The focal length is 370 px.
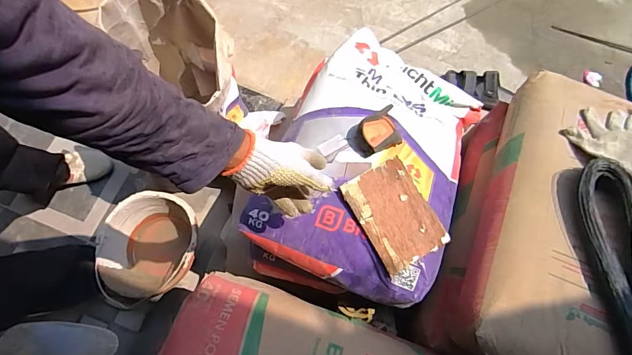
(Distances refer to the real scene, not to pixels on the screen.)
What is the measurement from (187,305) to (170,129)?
0.398m

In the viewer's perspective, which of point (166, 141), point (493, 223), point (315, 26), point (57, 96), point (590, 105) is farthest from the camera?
point (315, 26)

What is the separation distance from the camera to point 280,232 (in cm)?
62.0

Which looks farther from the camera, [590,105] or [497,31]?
[497,31]

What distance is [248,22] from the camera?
4.537ft

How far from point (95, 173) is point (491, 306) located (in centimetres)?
103.9

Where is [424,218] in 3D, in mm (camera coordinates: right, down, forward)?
(179, 68, 606)

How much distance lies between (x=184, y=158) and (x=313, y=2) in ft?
4.055

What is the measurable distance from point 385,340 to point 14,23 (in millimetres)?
620

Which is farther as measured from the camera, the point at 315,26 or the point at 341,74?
the point at 315,26

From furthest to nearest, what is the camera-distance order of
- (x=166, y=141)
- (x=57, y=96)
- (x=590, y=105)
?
(x=590, y=105) → (x=166, y=141) → (x=57, y=96)

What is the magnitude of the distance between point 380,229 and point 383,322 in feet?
0.776

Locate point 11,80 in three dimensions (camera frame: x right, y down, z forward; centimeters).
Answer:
(-20.1, -6.4, 24.3)

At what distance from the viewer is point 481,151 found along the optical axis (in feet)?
2.548

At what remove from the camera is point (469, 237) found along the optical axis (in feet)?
2.218

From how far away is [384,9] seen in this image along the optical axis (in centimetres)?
140.8

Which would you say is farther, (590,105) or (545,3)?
(545,3)

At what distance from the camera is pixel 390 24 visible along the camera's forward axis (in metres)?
1.387

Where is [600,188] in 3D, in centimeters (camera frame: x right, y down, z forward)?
(44.6, 1.7, 57.5)

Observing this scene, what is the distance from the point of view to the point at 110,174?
41.77 inches

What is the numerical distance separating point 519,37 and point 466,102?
32.65 inches

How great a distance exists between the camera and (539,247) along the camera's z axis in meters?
0.555

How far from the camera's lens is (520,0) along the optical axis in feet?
4.675
